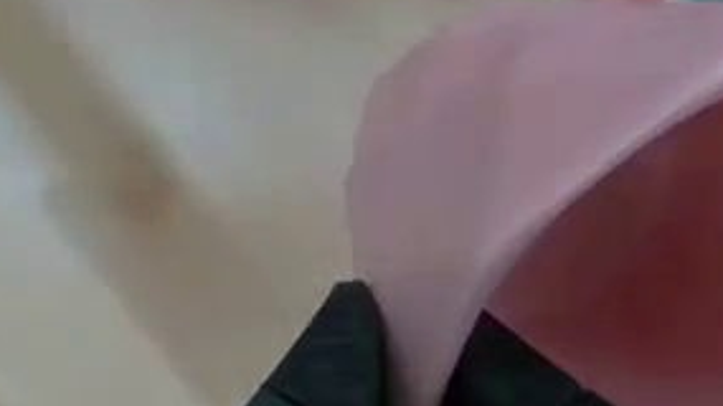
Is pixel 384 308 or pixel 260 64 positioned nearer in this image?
pixel 384 308

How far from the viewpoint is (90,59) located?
35.3 centimetres

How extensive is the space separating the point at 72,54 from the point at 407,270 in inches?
11.58

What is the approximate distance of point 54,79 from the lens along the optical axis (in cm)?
34.7

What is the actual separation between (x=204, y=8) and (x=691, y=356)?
28.4cm

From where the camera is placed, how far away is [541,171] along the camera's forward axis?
8.9 cm

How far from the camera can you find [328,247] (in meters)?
0.380

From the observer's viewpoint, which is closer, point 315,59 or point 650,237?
point 650,237

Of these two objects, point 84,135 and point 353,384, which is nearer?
point 353,384

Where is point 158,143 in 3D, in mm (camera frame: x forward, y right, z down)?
(359, -90, -26)

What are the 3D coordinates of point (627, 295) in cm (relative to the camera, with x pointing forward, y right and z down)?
(15.9, 5.0, 1.8)

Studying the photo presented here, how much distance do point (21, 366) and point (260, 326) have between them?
0.101 metres

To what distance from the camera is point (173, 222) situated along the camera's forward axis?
14.08 inches

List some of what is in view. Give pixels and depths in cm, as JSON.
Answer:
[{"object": "pink mug", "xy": [719, 201], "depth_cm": 15.0}]

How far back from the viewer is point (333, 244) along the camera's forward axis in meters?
0.381

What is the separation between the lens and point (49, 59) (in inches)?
13.68

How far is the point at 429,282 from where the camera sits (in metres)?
0.092
